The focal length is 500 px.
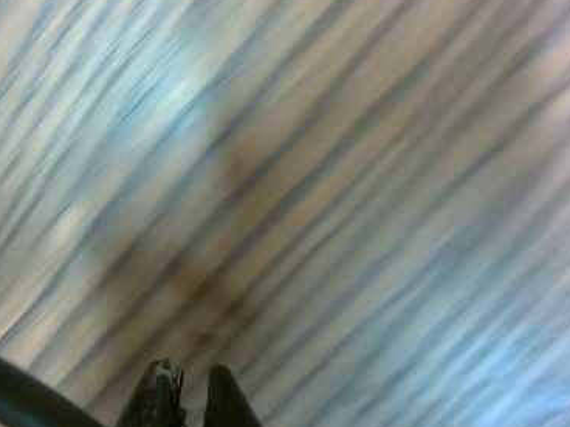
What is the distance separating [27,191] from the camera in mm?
105

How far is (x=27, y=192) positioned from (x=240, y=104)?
5.2 centimetres

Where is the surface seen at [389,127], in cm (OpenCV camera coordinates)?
(2.1, -1.8, 10.8)

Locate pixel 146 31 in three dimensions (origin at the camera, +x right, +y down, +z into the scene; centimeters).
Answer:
(-2.9, -3.8, 10.1)

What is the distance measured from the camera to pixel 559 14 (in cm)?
10.6

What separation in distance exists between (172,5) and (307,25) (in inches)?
1.10

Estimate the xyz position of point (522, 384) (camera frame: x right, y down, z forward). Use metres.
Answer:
(0.051, 0.037, 0.119)

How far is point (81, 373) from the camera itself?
113mm

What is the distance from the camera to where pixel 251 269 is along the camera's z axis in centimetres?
11.1

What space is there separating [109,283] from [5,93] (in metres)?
0.048

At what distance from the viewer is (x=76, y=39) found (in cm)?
10.0

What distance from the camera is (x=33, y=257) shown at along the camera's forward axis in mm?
107

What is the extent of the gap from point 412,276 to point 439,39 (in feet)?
0.160

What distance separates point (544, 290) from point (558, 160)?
0.027 meters

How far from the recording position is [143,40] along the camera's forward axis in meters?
0.102

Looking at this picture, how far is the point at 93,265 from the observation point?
10.9 cm

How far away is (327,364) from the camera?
0.116 m
